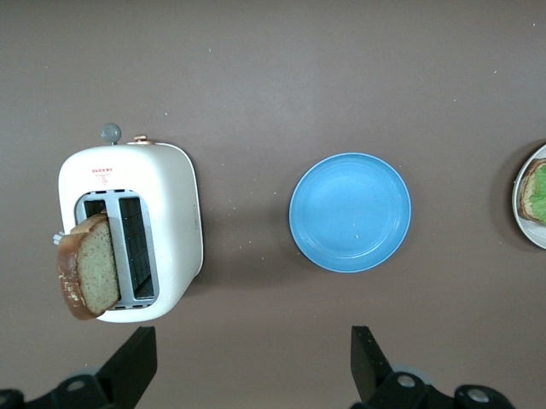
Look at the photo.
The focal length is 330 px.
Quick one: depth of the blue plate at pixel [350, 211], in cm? The blue plate at pixel [350, 211] sits 55.3 centimetres from the camera.
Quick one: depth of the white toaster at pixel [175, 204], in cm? The white toaster at pixel [175, 204] sits 42.4 centimetres from the camera.
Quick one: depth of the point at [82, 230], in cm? The point at [82, 230] sits 35.4 centimetres from the camera.
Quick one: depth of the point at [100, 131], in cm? The point at [100, 131] sits 53.1 centimetres from the camera.
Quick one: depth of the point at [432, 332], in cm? The point at [432, 332] sits 60.0 centimetres from the camera.
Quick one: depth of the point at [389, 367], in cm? The point at [389, 367] sits 11.4 centimetres from the camera.
